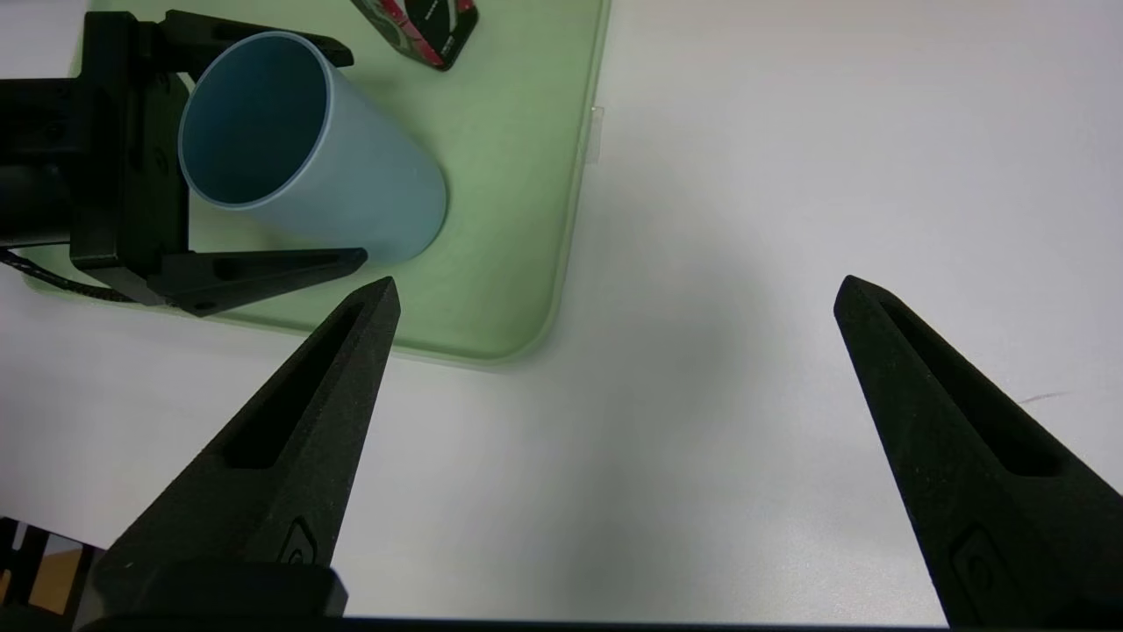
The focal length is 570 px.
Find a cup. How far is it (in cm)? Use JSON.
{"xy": [259, 130], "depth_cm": 24.9}
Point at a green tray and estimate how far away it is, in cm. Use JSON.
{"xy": [493, 112], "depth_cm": 30.7}
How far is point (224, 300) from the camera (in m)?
0.234
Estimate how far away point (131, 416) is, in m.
0.346
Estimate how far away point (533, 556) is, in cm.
26.5
